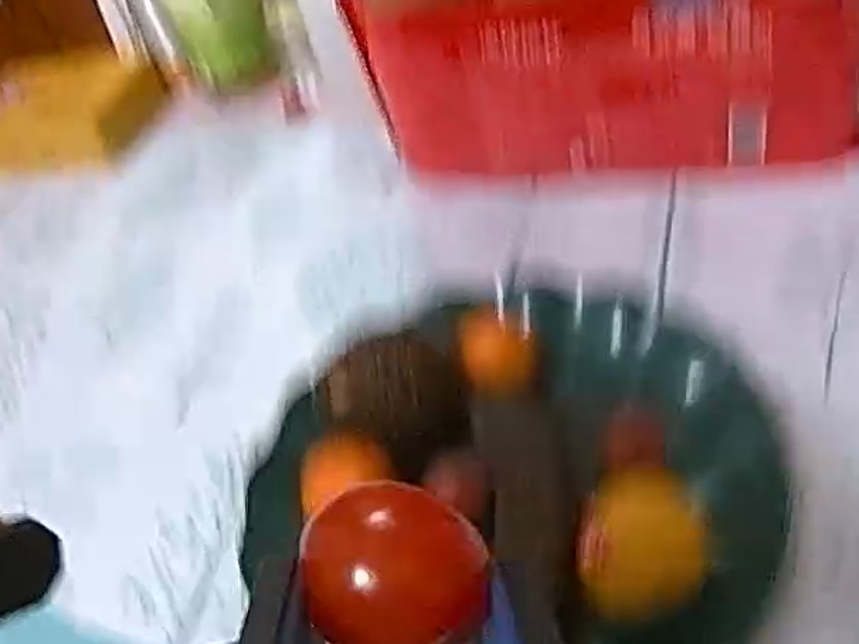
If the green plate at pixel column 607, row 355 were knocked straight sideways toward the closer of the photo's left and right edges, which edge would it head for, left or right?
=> right
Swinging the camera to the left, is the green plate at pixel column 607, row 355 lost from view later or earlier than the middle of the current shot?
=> earlier
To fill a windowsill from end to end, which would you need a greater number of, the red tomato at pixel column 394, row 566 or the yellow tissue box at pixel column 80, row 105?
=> the red tomato
